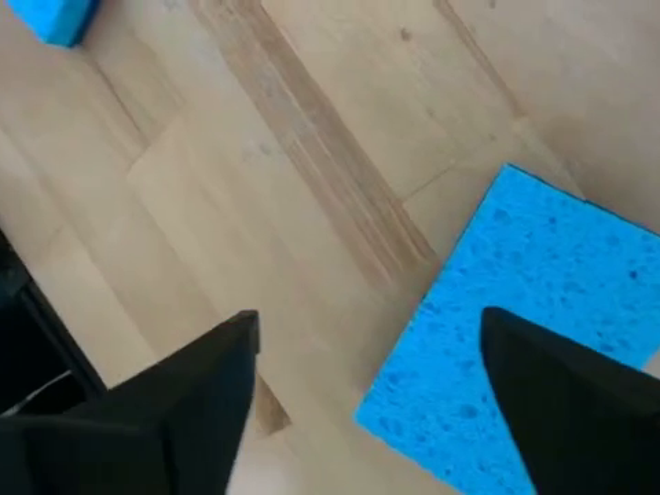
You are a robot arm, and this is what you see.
Right now, the sponge at (552, 260) is 5.8 cm from the gripper tips.
